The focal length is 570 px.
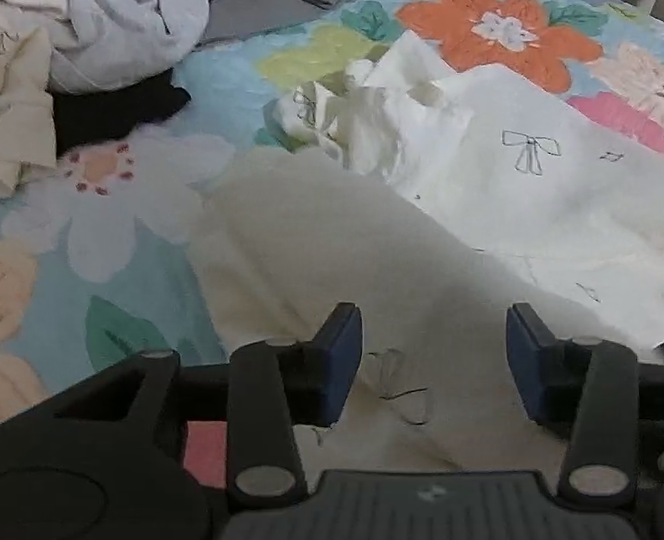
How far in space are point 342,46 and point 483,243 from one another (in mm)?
210

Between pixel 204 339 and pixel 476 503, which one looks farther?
pixel 204 339

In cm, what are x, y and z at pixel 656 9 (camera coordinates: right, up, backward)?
(52.5, 42.0, -74.6)

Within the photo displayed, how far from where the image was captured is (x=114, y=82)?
0.327 meters

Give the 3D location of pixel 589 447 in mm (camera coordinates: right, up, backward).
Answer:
(33, -25, -68)

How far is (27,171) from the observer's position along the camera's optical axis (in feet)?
0.937

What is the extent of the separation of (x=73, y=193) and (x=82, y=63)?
93 mm

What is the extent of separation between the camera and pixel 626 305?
272mm

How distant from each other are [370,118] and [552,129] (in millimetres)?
128

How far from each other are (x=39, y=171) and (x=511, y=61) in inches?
14.37

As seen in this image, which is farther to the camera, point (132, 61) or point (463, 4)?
point (463, 4)

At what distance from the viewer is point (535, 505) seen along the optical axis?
0.191ft

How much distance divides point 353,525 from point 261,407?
0.030 m

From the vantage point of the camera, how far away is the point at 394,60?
37.0cm

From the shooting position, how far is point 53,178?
11.38 inches

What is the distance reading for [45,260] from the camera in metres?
0.259

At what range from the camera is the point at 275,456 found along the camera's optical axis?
0.072 metres

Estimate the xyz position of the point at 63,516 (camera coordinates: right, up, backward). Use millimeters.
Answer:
(-33, -30, -57)

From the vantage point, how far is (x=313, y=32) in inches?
16.30

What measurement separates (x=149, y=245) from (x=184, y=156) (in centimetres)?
6.9

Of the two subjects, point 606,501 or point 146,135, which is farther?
point 146,135

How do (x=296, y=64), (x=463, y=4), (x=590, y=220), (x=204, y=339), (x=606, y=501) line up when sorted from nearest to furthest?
(x=606, y=501), (x=204, y=339), (x=590, y=220), (x=296, y=64), (x=463, y=4)

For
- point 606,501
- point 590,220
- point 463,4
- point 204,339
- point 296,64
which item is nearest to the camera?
point 606,501
